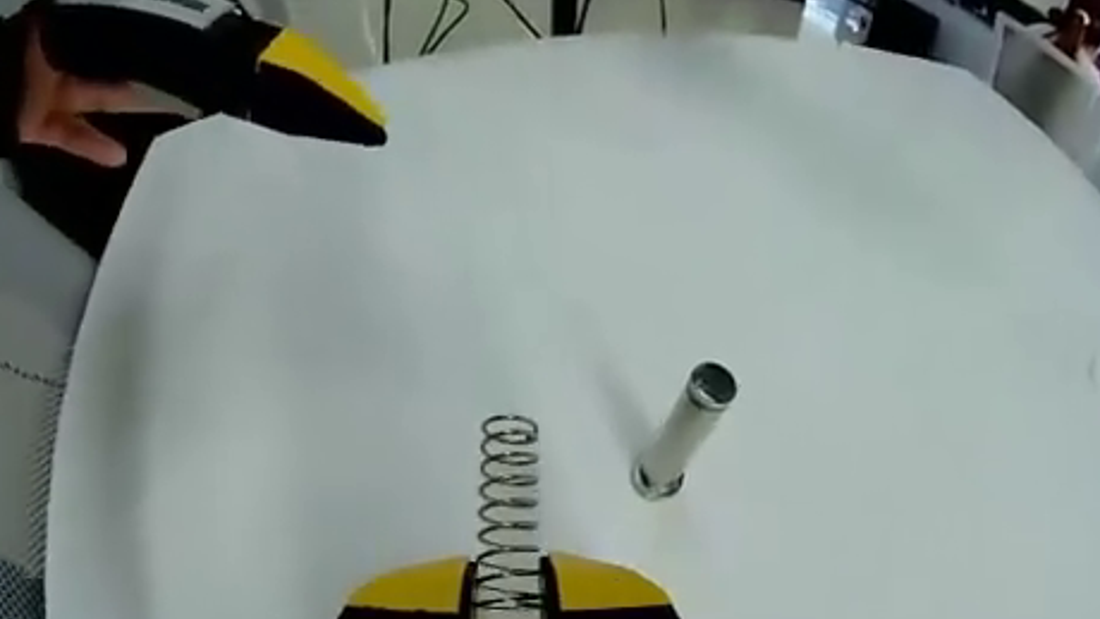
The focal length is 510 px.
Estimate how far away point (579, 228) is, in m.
0.224
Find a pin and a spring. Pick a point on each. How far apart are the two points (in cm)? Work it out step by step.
Pin: at (687, 428), depth ~ 11.5 cm
Spring: at (505, 479), depth ~ 15.5 cm
Offset in the image plane ~ 4.8 cm
Depth offset = 15.5 - 11.5 = 4.0 cm
Straight-line distance = sqrt(offset in the image plane**2 + depth offset**2) = sqrt(4.8**2 + 4.0**2) = 6.2 cm
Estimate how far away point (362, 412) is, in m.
0.173
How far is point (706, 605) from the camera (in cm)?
12.5
